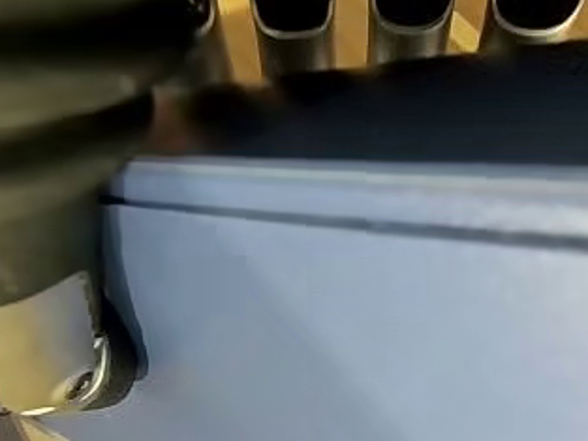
1. From the camera, how far is the spot at pixel (269, 421)?
(1) 55 mm (2) 87 mm
2
2. Can you tell how far the spot at pixel (139, 228) is from the camera?
(1) 77 mm (2) 38 mm (3) 156 mm
1
3. Can you estimate how far the spot at pixel (252, 134) is from the spot at pixel (532, 49)?
(1) 22 mm (2) 36 mm
2
4. Looking at this photo, what's the depth of the spot at pixel (532, 244)?
(1) 32 mm (2) 48 mm
2
